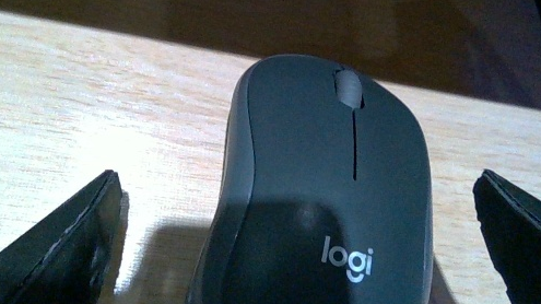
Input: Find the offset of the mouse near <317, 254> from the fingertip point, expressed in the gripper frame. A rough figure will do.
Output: Right 4 mm, down 3 mm, back 16 mm.
